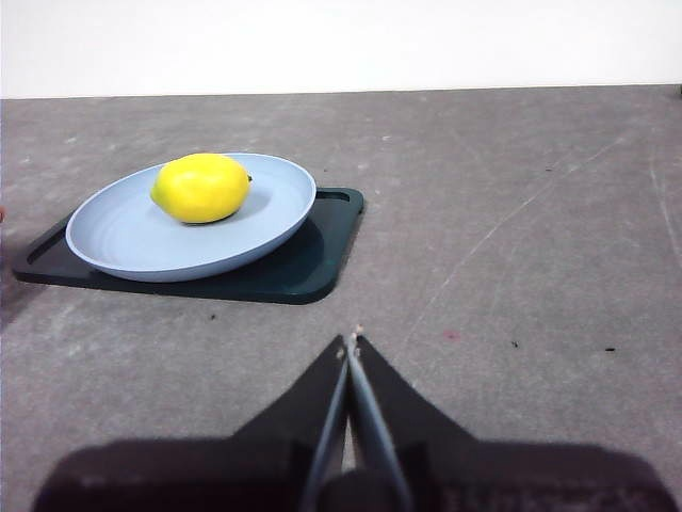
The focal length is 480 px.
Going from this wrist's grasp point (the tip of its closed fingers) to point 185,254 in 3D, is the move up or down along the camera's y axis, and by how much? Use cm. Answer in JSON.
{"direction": "up", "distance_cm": 3.0}

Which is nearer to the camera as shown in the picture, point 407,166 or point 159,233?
point 159,233

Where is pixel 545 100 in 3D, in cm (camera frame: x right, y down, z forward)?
(26.2, -20.6, 64.7)

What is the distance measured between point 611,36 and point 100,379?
2.370 feet

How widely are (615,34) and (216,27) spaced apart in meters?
0.564

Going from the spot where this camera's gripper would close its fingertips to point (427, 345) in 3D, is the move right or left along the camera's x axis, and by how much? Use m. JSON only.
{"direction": "right", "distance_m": 0.046}

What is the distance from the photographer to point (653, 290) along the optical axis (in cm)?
31.5

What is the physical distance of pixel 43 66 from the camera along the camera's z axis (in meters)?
0.798

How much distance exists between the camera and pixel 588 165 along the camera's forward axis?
1.556ft

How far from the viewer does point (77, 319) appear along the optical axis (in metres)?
0.335

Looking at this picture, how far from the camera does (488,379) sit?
0.873 feet

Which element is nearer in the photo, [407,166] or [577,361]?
[577,361]

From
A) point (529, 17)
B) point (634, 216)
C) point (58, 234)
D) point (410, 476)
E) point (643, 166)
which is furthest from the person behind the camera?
point (529, 17)

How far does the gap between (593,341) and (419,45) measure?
545 millimetres

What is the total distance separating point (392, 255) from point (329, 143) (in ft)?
0.821

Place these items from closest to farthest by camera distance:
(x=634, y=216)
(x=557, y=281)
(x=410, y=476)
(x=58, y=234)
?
(x=410, y=476), (x=557, y=281), (x=634, y=216), (x=58, y=234)

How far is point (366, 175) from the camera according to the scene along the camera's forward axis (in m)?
0.494

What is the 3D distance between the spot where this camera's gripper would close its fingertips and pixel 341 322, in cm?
19.1

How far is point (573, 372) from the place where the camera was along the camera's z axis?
10.42 inches

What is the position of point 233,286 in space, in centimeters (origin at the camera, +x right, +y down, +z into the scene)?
(-8.2, 2.3, 34.2)

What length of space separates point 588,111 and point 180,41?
1.953 ft

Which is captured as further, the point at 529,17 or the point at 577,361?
the point at 529,17

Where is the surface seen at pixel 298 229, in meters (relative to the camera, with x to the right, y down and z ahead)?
(-0.042, -0.021, 0.402)

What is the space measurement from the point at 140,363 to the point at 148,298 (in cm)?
6.6

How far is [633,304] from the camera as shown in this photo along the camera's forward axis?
30.6 centimetres

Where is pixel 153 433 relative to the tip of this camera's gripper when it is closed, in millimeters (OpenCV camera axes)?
(-103, 64, 130)

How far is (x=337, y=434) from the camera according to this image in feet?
0.337
